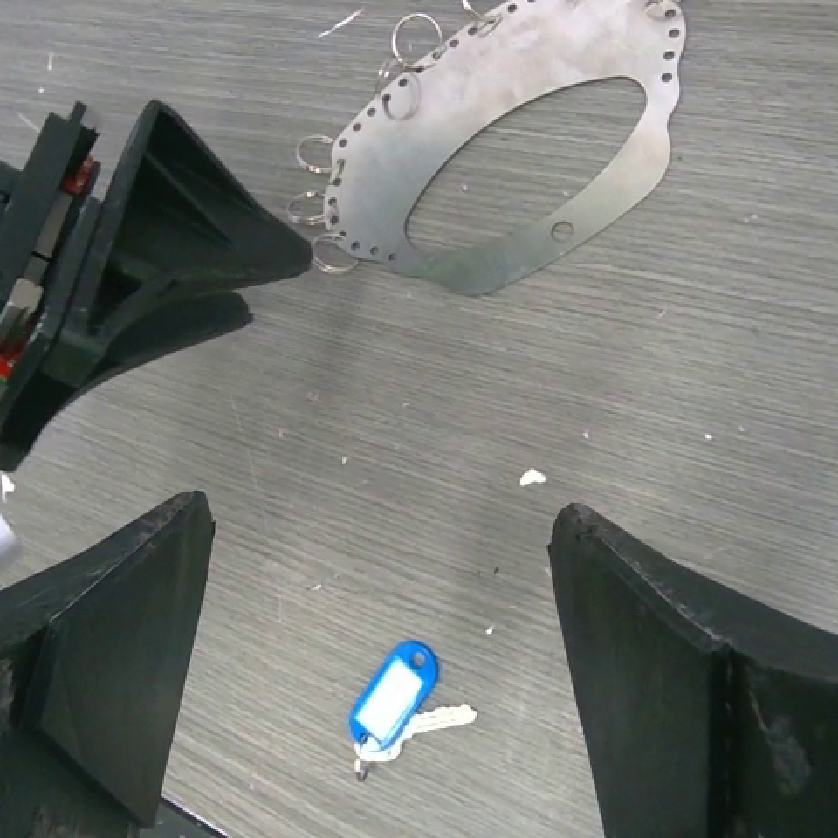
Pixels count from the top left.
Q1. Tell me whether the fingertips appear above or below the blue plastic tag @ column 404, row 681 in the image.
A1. The fingertips appear above the blue plastic tag @ column 404, row 681 in the image.

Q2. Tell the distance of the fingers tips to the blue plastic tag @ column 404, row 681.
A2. Looks like 17.9 centimetres.

